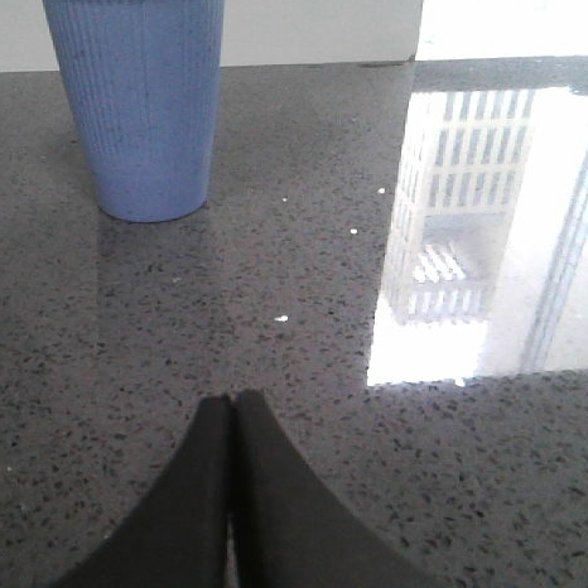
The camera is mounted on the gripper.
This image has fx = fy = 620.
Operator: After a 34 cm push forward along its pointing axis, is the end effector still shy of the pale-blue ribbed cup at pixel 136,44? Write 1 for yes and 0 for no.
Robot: 0
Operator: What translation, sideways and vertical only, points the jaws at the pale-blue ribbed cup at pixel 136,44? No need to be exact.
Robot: 4 cm left, 7 cm up
